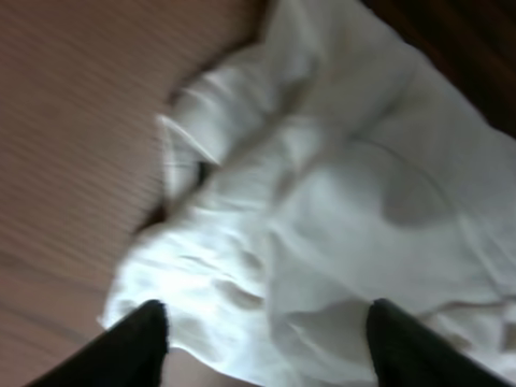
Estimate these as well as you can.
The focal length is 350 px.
the garment @ (x=371, y=199) side relative to gripper (left/right): right
the garment @ (x=371, y=199) vert. offset from the gripper axis, wrist cam: 0.015 metres up
